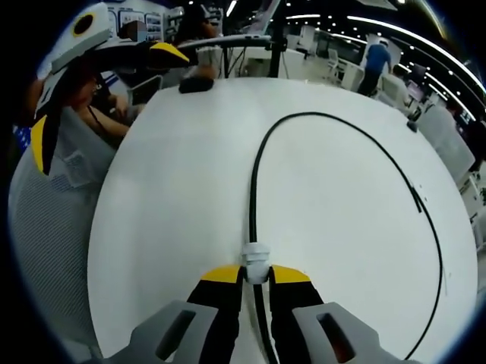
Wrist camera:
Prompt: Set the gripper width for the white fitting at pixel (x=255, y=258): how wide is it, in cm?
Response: About 1.7 cm

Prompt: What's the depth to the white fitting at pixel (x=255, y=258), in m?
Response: About 0.108 m

